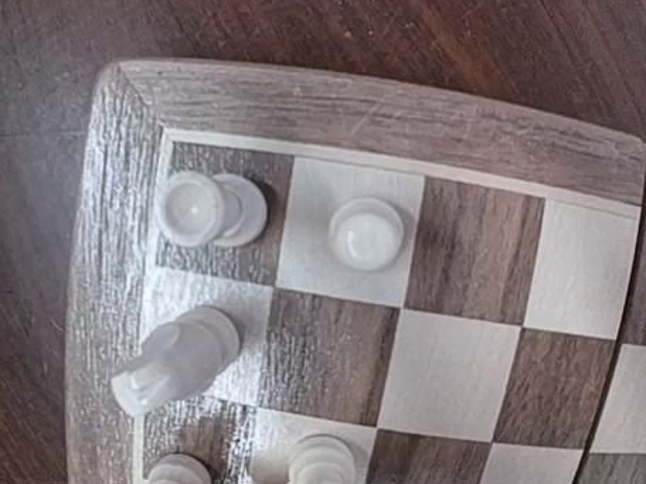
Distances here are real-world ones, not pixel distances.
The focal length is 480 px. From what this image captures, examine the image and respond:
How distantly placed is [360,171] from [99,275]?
0.230 feet

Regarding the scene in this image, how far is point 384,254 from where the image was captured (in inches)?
3.21

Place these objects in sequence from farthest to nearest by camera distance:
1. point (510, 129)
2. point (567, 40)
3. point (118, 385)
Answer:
point (567, 40) > point (510, 129) > point (118, 385)

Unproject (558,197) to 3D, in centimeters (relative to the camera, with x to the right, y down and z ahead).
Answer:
(5.6, -1.1, 10.4)

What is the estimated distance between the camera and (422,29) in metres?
0.129

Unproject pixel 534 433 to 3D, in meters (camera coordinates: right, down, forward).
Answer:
(0.054, 0.048, 0.107)

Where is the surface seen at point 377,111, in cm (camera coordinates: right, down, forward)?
(1.2, -3.0, 10.6)

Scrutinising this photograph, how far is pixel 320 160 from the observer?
108 mm

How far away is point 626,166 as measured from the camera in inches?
4.02

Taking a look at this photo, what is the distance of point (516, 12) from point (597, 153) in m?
0.054

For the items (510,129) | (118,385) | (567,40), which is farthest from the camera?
(567,40)

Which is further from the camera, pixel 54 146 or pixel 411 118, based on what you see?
pixel 54 146

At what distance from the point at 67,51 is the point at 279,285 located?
10.9 cm

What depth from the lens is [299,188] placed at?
10.9 cm

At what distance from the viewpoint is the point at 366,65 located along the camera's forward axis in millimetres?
131

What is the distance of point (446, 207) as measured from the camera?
10.7 centimetres

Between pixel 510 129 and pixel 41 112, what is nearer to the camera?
pixel 510 129

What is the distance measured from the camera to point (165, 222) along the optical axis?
0.264 feet

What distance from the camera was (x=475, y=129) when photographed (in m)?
0.105

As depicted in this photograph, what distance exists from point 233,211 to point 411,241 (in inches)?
1.59

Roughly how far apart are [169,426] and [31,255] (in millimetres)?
77

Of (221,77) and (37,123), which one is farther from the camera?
(37,123)

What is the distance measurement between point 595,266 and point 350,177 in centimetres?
6.4
